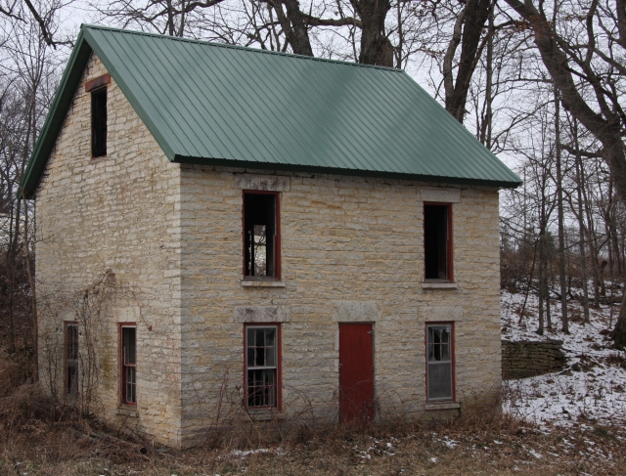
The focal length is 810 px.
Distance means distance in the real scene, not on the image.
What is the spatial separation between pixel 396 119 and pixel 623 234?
51.9 ft

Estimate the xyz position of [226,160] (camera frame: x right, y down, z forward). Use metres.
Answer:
(-1.55, -1.38, 14.43)

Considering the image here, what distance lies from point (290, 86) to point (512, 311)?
16.0 meters

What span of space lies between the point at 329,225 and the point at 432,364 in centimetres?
377

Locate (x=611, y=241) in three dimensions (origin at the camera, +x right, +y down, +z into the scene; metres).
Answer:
(16.37, 0.21, 44.22)

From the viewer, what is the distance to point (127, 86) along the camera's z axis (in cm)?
1523

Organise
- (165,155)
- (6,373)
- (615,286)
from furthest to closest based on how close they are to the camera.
(615,286) → (6,373) → (165,155)

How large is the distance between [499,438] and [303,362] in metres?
4.05

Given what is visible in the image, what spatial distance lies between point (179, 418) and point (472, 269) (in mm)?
7184

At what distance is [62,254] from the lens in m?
17.9

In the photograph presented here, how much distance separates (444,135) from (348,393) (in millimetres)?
6468

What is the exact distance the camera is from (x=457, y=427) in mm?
16312

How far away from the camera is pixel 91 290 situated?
16656 millimetres

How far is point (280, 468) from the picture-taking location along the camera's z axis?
12.6 m

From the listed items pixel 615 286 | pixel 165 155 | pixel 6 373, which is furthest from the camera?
pixel 615 286

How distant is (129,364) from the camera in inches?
619

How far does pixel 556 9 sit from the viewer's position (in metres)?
25.5

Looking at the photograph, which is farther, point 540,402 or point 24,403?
point 540,402

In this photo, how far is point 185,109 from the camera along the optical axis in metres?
15.4

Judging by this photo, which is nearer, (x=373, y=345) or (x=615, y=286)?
(x=373, y=345)

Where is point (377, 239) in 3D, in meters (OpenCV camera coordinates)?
(1.30, 0.04, 16.39)

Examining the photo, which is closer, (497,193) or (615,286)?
(497,193)

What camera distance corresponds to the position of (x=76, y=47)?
1700 centimetres
